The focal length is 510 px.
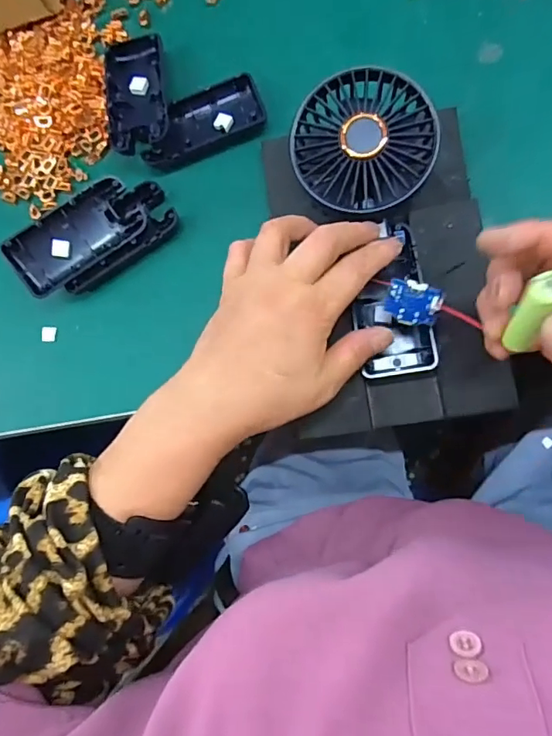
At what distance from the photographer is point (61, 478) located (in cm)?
27.0

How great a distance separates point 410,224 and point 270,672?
26.0cm

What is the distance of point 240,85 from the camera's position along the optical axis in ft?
1.234

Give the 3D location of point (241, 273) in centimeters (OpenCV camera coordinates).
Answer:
(-2.0, -5.5, 29.7)

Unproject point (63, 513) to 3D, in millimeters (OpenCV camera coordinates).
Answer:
(-109, 75, 261)

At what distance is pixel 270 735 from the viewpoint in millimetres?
173

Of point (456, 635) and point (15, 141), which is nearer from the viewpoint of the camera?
point (456, 635)

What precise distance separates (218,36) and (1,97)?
17.7 cm

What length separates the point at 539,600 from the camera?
24.3 centimetres

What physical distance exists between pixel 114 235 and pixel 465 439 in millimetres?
844

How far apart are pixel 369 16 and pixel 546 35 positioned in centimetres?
12.6

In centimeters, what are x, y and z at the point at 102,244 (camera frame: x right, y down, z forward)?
(-12.4, -8.8, 36.2)

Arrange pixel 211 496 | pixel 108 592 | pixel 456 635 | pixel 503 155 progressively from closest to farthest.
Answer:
pixel 456 635
pixel 108 592
pixel 211 496
pixel 503 155

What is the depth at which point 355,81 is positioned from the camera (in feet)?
0.998

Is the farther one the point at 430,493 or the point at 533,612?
the point at 430,493

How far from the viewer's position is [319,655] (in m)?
0.198

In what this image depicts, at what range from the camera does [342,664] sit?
0.195m

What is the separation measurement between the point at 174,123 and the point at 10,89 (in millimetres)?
137

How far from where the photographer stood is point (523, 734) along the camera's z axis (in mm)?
173

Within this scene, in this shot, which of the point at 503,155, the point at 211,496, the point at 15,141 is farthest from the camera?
the point at 15,141

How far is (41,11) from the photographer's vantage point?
1.307 feet

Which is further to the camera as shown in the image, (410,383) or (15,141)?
(15,141)
